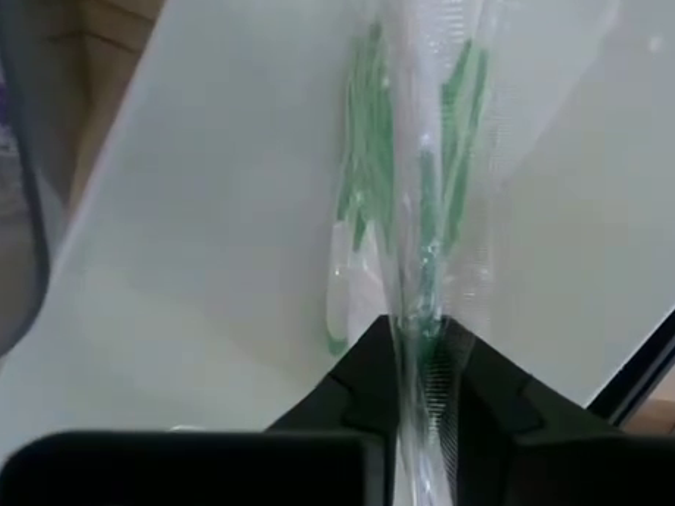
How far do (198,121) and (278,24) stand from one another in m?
0.04

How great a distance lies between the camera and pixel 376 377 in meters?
0.07

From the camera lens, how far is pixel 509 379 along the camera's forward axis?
0.07 m

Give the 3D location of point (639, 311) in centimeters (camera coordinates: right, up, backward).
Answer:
(7.9, -1.5, -11.9)

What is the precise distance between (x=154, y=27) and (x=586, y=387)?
0.15 m

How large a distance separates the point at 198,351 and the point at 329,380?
126 millimetres

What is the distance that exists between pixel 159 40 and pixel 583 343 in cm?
14.1

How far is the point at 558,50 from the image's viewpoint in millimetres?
140

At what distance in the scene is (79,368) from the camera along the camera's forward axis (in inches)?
6.98

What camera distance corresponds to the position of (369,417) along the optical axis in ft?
0.20

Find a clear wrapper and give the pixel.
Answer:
(407,181)

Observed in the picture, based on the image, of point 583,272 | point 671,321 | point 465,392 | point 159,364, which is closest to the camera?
point 465,392

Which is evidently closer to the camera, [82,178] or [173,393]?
[82,178]

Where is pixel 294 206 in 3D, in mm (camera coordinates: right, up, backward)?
(-14, 16, -163)

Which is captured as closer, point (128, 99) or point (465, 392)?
point (465, 392)

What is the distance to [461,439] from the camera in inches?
3.02

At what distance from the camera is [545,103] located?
5.69 inches

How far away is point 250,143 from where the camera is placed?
0.15m
